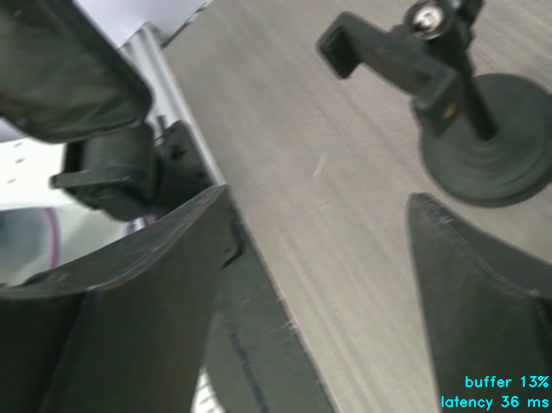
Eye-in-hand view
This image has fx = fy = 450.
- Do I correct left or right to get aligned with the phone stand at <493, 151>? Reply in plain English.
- Right!
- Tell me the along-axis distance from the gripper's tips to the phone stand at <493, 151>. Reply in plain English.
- 0.137 metres in the pointing direction.
